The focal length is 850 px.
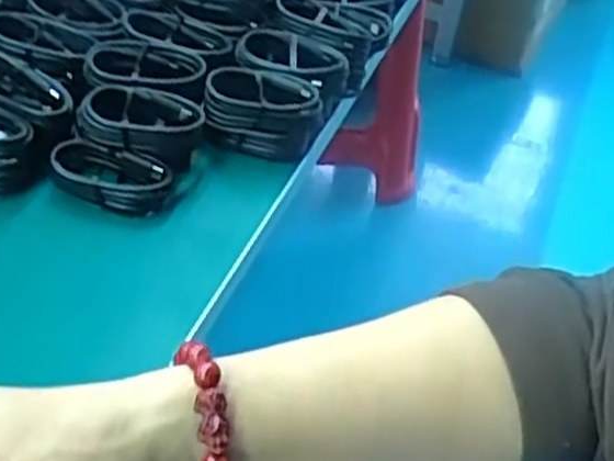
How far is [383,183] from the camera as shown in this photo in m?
1.538

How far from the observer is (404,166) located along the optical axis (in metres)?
1.531

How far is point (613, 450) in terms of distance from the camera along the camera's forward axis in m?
0.332

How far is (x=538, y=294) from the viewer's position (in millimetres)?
352

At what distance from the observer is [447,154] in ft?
6.409

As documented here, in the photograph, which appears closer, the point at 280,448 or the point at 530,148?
the point at 280,448

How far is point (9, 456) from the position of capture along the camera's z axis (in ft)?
0.873

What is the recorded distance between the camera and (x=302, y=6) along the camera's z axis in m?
0.595

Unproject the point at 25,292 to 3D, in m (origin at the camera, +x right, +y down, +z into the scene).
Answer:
(-0.160, 0.035, 0.479)

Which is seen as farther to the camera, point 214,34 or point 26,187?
point 214,34

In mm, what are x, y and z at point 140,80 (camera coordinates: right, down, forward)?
(-102, -92, 518)

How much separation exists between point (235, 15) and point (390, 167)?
0.955 meters

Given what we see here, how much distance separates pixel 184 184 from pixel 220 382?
9.29 inches

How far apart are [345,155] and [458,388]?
114.8 centimetres

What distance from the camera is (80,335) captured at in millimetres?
487

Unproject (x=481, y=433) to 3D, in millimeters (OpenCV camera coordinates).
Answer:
(69, 80, 335)

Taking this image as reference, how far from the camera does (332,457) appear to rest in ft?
1.056

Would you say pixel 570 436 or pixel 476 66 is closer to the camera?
pixel 570 436

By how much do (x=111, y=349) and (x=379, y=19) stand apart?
0.318 meters

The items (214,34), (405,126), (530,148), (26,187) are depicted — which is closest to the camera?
(26,187)

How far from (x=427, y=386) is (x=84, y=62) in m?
0.322

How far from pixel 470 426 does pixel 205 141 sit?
28.3 cm

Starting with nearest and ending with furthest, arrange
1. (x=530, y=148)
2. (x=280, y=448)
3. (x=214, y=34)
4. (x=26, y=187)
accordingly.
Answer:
(x=280, y=448), (x=26, y=187), (x=214, y=34), (x=530, y=148)
